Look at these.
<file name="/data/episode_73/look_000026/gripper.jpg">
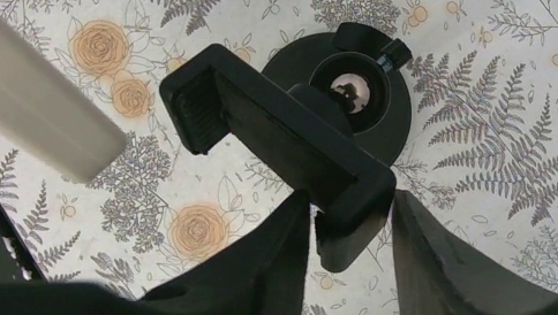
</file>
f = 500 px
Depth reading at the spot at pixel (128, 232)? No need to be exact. about 37 cm
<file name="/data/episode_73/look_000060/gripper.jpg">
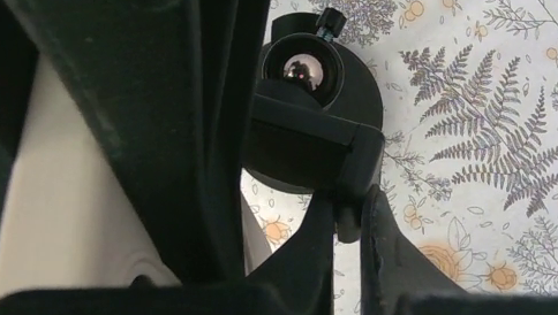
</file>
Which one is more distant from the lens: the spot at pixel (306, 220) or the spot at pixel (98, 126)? the spot at pixel (306, 220)
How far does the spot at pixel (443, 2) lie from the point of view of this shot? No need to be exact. about 35 cm
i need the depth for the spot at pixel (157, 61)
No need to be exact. about 6 cm
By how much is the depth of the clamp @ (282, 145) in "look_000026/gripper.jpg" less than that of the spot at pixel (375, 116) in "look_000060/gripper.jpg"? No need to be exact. 19 cm
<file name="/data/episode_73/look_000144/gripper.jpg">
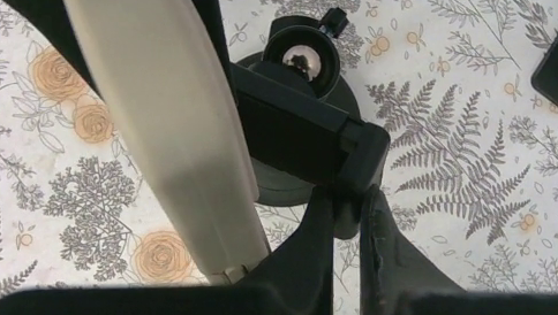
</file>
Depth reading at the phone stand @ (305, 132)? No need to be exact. about 14 cm
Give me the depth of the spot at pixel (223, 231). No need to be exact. about 8 cm
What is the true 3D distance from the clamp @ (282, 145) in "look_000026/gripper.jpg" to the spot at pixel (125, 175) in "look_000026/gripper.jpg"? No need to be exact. about 25 cm
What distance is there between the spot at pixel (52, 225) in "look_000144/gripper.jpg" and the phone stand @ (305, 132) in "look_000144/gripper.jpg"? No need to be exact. about 28 cm
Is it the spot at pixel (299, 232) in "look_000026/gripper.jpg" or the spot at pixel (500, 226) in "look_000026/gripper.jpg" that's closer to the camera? the spot at pixel (299, 232) in "look_000026/gripper.jpg"
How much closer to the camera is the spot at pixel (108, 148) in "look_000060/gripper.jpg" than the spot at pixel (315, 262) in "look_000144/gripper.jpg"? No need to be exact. 2 cm
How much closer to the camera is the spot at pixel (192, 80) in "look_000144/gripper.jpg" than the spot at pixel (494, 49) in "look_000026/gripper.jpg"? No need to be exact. 28 cm
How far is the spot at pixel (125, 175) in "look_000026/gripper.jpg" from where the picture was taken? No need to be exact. about 37 cm
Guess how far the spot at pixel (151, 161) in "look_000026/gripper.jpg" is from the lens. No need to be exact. about 37 cm
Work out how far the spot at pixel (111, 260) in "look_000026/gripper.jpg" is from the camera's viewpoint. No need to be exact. about 38 cm
